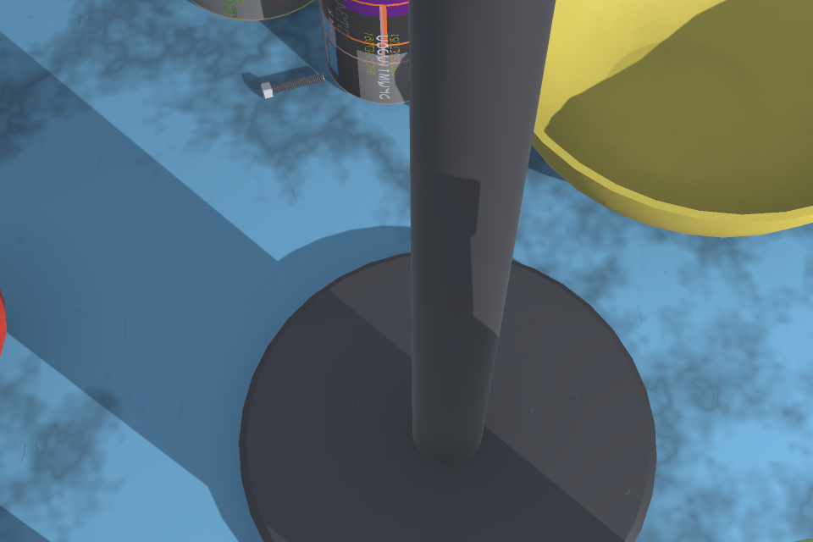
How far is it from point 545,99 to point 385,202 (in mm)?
75

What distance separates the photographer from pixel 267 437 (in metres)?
0.380

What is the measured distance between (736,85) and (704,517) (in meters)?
0.179

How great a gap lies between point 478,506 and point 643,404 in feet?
0.221

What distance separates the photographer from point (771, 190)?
1.401 ft

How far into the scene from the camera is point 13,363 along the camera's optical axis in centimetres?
40.8

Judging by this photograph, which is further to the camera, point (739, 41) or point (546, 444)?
point (739, 41)

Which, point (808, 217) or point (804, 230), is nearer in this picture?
point (808, 217)

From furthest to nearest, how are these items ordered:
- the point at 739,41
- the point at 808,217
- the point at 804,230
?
the point at 739,41, the point at 804,230, the point at 808,217

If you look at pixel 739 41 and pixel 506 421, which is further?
pixel 739 41

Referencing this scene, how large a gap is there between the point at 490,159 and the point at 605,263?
0.228 meters

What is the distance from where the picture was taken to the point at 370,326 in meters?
0.398

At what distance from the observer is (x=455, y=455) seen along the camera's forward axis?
0.366 m

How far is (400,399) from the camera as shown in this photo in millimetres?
386

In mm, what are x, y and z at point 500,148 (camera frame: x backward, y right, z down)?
(-203, 17, -22)

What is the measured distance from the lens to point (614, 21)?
18.35 inches

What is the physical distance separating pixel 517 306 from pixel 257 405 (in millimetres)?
99

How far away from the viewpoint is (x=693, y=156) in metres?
0.441

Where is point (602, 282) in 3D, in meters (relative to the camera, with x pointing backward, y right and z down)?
(-0.421, 0.074, 0.004)

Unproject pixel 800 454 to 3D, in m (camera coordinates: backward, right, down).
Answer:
(-0.391, 0.138, 0.064)

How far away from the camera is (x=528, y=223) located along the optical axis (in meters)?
0.433

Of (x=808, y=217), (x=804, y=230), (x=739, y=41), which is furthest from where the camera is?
(x=739, y=41)

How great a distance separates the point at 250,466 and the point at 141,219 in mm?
115
